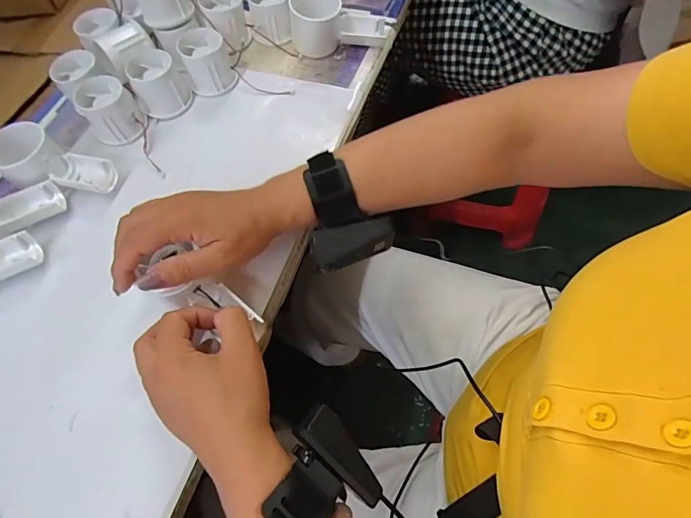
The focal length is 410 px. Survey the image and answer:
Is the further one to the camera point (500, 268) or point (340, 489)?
point (500, 268)

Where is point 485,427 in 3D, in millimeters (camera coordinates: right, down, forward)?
(110, 131, 323)

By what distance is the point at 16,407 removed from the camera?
339 millimetres

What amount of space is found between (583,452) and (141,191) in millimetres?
433

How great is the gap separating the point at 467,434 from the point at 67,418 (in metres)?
0.337

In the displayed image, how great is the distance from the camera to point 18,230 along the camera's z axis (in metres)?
0.395

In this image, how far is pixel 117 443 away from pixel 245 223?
20.0 cm

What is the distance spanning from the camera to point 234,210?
1.070 feet

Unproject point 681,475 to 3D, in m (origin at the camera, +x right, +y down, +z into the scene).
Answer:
(0.132, 0.085, 0.163)

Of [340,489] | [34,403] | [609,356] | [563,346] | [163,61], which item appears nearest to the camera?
[609,356]

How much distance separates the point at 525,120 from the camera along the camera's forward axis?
297mm

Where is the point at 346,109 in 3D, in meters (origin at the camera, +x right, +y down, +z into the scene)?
(0.002, -0.169, 0.468)

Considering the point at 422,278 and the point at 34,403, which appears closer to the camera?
the point at 34,403

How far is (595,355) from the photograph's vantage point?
21.2cm

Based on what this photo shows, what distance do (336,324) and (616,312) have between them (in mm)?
485

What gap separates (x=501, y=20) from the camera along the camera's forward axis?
2.223 feet

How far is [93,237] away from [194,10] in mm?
291

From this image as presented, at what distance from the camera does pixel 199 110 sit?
0.484 metres

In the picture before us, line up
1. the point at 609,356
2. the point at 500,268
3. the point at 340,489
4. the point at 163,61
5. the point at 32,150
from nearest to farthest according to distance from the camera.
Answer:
1. the point at 609,356
2. the point at 340,489
3. the point at 32,150
4. the point at 163,61
5. the point at 500,268

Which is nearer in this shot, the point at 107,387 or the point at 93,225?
the point at 107,387

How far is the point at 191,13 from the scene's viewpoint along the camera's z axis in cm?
46.6

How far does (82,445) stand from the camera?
324mm

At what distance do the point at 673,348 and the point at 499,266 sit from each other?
0.947 metres
